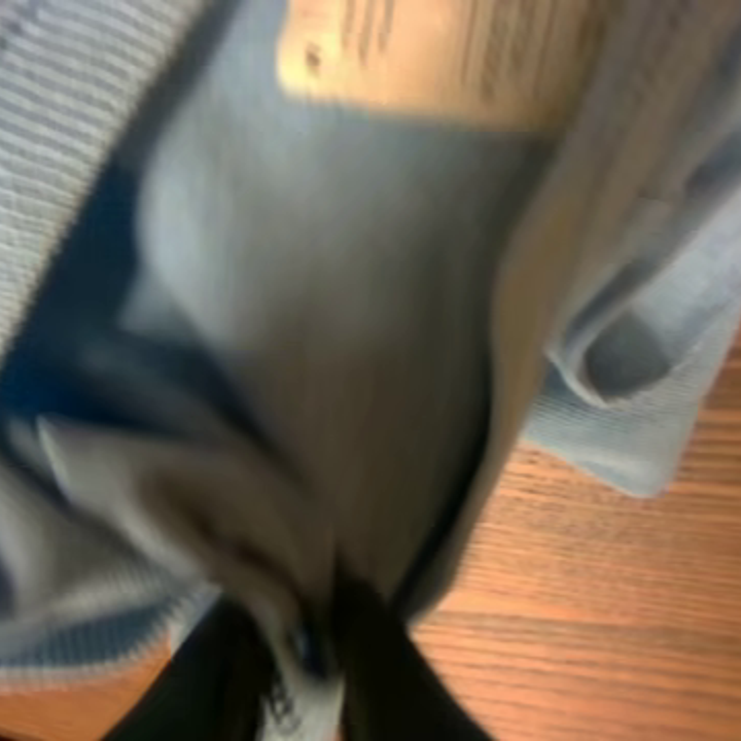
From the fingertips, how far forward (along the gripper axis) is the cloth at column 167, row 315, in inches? Approximately 1.1 in.
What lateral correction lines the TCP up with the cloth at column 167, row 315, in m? About 0.021 m left.
